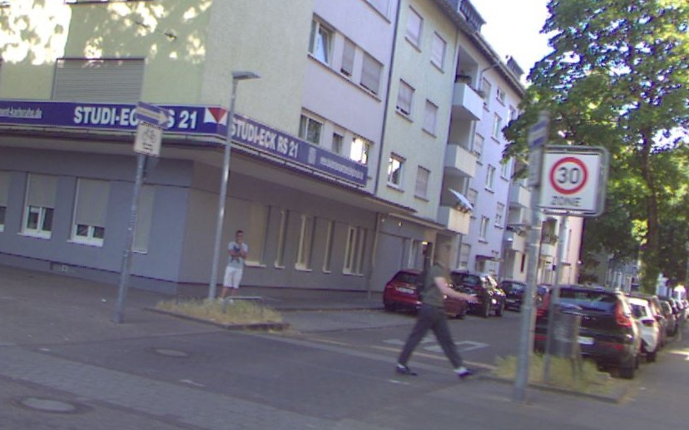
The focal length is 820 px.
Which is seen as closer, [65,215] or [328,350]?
[328,350]

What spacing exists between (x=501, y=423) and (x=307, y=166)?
13.3 meters

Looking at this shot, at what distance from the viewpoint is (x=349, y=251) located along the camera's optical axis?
1155 inches

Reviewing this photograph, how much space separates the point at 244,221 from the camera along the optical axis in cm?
2157

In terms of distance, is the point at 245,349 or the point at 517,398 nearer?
the point at 517,398

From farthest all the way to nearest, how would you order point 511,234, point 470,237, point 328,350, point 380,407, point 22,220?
point 511,234, point 470,237, point 22,220, point 328,350, point 380,407

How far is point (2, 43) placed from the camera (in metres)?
22.1

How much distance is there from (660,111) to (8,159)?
20.0m

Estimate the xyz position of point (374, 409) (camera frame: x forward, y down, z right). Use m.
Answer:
(8.65, 1.95, 0.30)

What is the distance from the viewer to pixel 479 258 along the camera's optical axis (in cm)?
4703

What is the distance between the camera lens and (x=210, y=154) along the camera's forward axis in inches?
699

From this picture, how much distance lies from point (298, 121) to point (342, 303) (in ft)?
18.7

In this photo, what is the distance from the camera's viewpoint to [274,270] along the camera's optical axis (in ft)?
76.9

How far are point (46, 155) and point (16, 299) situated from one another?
767 cm

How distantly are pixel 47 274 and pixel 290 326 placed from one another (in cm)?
713

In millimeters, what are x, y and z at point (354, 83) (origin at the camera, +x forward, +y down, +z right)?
(28323, -4254, 268)

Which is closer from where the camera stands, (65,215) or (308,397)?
(308,397)

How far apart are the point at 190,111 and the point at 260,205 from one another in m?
5.46

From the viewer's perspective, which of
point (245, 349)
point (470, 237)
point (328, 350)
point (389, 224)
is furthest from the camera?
point (470, 237)

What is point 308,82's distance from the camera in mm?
24842

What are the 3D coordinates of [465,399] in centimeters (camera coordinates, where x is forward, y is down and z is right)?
(1030, 216, 143)

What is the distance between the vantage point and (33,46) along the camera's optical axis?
2162cm

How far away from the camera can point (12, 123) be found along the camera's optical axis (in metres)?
19.5
